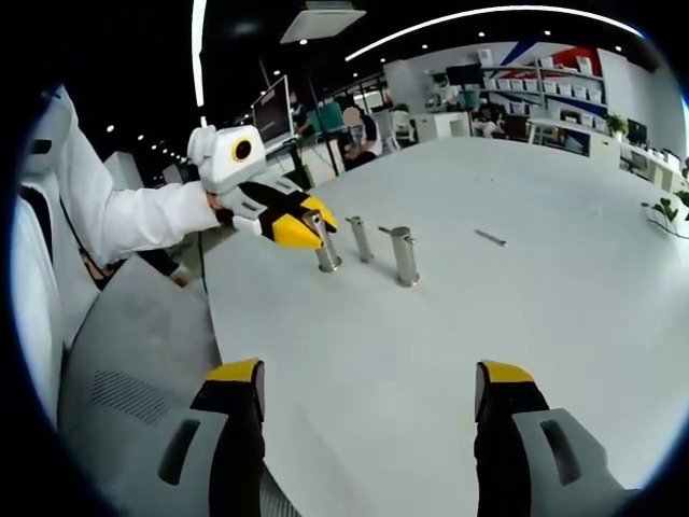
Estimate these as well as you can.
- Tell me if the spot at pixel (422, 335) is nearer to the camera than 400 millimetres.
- yes
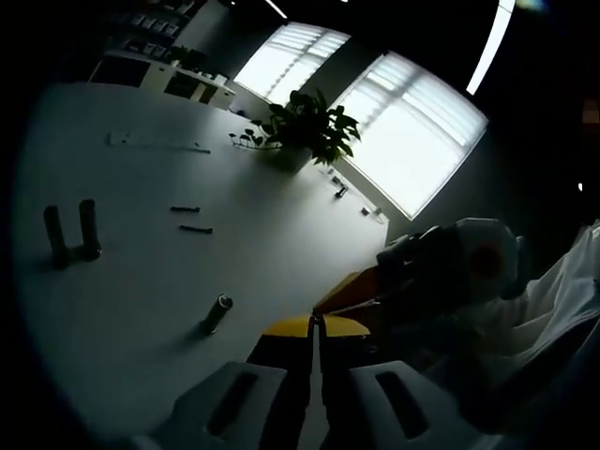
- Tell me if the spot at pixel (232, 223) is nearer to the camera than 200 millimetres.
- no
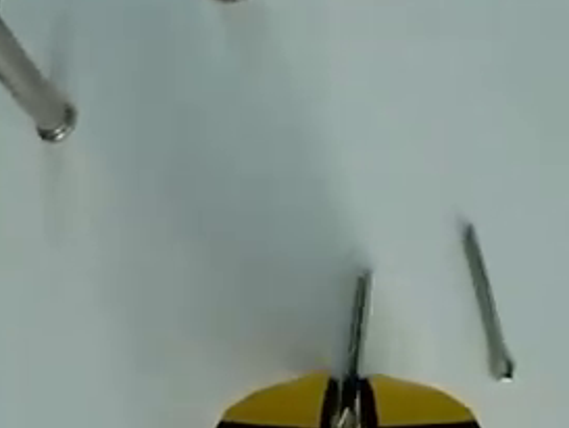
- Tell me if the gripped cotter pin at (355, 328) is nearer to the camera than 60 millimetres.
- no
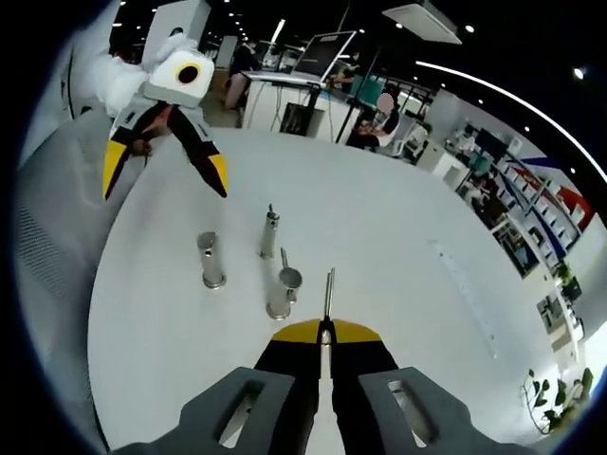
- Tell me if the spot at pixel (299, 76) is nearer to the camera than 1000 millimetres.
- yes
